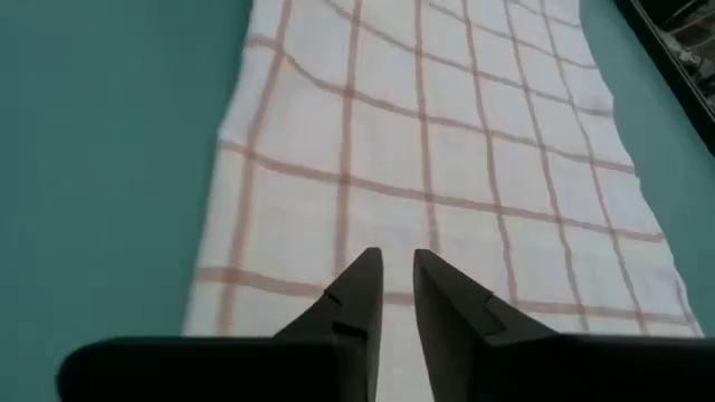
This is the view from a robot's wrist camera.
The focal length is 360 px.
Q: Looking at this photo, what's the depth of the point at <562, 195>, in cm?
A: around 28 cm
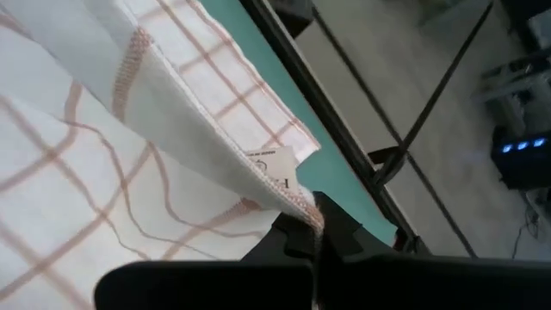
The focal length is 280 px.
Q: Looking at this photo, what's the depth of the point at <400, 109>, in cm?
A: around 225 cm
